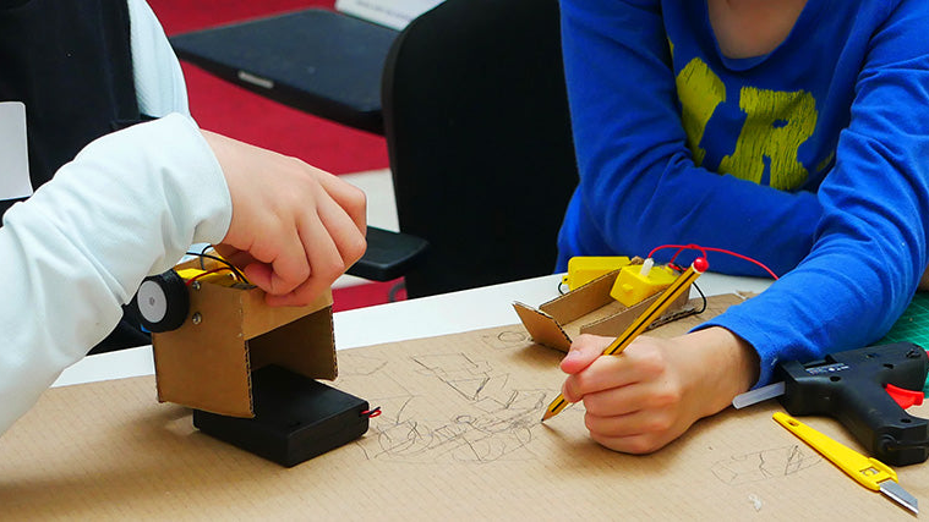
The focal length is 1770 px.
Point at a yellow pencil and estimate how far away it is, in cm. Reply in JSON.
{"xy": [641, 323], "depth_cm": 109.2}
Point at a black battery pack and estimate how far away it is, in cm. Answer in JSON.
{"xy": [290, 418], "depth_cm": 108.7}
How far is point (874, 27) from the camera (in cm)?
134.0
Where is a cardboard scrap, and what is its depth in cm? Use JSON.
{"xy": [591, 313], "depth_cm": 130.8}
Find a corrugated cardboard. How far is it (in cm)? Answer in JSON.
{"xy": [240, 347], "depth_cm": 106.2}
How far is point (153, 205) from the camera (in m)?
0.997
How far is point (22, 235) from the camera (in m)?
0.980
